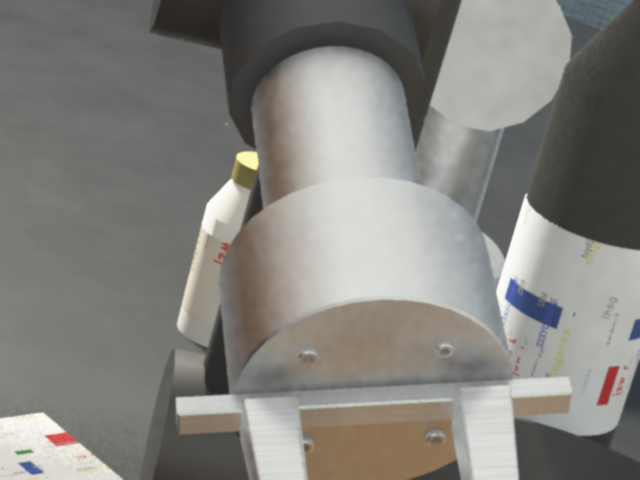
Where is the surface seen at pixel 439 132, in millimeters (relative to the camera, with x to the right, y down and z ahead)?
(76, -68, 1603)

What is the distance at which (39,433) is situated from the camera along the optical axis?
1.282 m

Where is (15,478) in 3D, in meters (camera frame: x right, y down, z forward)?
(-0.148, 0.116, 1.232)

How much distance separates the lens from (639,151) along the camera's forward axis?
1.358 metres

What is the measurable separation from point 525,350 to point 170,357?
0.415 m

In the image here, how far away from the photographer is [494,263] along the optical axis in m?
1.657

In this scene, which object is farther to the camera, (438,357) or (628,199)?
(628,199)

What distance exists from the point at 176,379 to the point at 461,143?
635mm

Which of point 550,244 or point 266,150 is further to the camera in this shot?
point 550,244

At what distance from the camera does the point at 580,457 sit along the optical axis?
1.404 m

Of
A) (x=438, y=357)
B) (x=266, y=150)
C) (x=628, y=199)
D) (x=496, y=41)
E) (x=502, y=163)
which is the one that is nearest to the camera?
(x=438, y=357)

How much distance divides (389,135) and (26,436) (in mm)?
631

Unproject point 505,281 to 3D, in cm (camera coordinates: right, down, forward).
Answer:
(10.4, 2.3, 142.3)

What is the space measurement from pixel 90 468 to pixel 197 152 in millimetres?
582

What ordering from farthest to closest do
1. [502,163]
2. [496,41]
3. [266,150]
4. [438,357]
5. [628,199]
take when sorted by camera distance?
[502,163] → [496,41] → [628,199] → [266,150] → [438,357]

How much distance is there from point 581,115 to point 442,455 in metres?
0.729

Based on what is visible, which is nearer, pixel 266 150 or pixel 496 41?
pixel 266 150

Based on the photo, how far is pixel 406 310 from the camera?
0.616 m

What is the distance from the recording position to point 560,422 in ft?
4.646

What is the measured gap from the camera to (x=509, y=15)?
1560mm

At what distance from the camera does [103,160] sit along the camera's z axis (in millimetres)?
1752

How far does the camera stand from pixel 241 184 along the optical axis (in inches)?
58.32

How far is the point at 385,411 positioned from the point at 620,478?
2.565 ft
